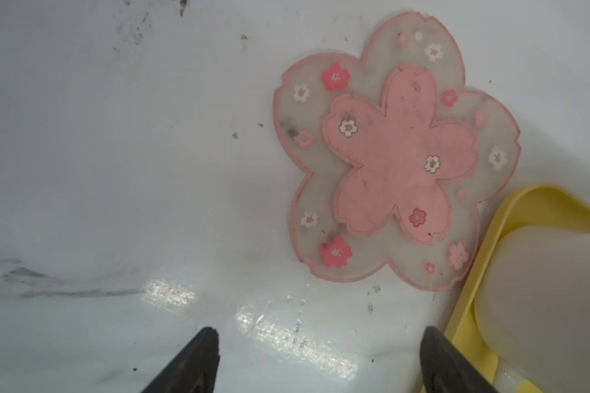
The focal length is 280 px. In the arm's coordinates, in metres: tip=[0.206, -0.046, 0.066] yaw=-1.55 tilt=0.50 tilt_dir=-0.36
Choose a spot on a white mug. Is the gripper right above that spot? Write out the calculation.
White mug: at (589, 310)
Going straight down, the gripper lands at: (295, 285)
Offset right in the picture ≈ 0.112 m
Offset up in the picture ≈ 0.004 m
Picture right, in the arm's axes = (cos(yaw), sin(yaw)) = (cos(-1.55), sin(-1.55)) = (0.021, -1.000)
Picture up, in the arm's axes = (-sin(yaw), cos(yaw)) = (1.000, 0.021)
Move = offset right * picture right + offset up * picture up = 0.112 * (0.021, -1.000) + 0.004 * (1.000, 0.021) = (0.006, -0.112) m
Goal = tip + move = (0.206, -0.046) + (0.006, -0.112) = (0.212, -0.158) m
Length of the move = sqrt(0.006^2 + (-0.112)^2) = 0.112 m
Lined up (within 0.02 m)? 0.112 >= 0.02, so no
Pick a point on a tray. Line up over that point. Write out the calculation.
Tray: at (546, 200)
Going straight down, the gripper lands at: (295, 285)
Offset right in the picture ≈ 0.160 m
Offset up in the picture ≈ 0.043 m
Picture right, in the arm's axes = (cos(yaw), sin(yaw)) = (cos(-1.55), sin(-1.55)) = (0.021, -1.000)
Picture up, in the arm's axes = (-sin(yaw), cos(yaw)) = (1.000, 0.021)
Move = offset right * picture right + offset up * picture up = 0.160 * (0.021, -1.000) + 0.043 * (1.000, 0.021) = (0.046, -0.159) m
Goal = tip + move = (0.206, -0.046) + (0.046, -0.159) = (0.252, -0.205) m
Length of the move = sqrt(0.046^2 + (-0.159)^2) = 0.166 m
Lined up to begin with (within 0.02 m)? 0.166 >= 0.02, so no
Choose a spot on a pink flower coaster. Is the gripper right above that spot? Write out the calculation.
Pink flower coaster: at (394, 153)
Going straight down, the gripper lands at: (295, 285)
Offset right in the picture ≈ 0.058 m
Offset up in the picture ≈ 0.069 m
Picture right, in the arm's axes = (cos(yaw), sin(yaw)) = (cos(-1.55), sin(-1.55)) = (0.021, -1.000)
Picture up, in the arm's axes = (-sin(yaw), cos(yaw)) = (1.000, 0.021)
Move = offset right * picture right + offset up * picture up = 0.058 * (0.021, -1.000) + 0.069 * (1.000, 0.021) = (0.070, -0.057) m
Goal = tip + move = (0.206, -0.046) + (0.070, -0.057) = (0.276, -0.103) m
Length of the move = sqrt(0.070^2 + (-0.057)^2) = 0.090 m
Lined up (within 0.02 m)? 0.090 >= 0.02, so no
